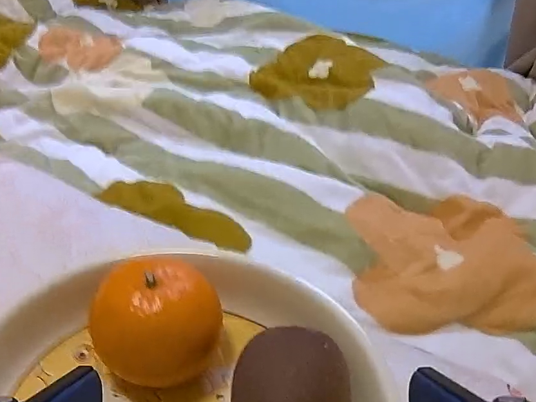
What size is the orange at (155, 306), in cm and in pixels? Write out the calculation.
Physical span ~ 5.9 cm
Edges: (155, 256), (155, 387)
Span in the image = 387 - 256 = 131 px
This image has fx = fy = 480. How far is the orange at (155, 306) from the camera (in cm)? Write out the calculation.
Distance = focal length * physical span / span in the image = 480 * 5.9 / 131 = 21.6 cm
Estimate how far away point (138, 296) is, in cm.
20.2
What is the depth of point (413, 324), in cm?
49.1
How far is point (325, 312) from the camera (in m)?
0.22
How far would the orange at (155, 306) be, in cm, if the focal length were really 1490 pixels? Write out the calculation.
Distance = focal length * physical span / span in the image = 1490 * 5.9 / 131 = 67.1 cm
